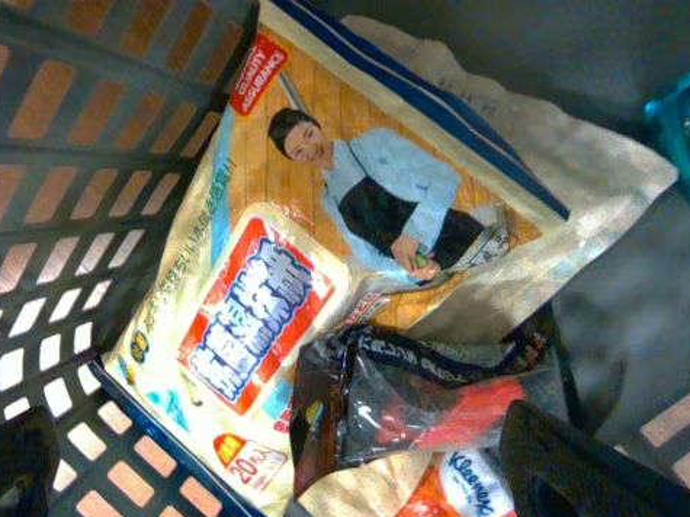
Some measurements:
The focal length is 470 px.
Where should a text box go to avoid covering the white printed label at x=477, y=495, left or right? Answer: Left
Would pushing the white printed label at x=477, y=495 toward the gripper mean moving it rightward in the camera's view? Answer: No
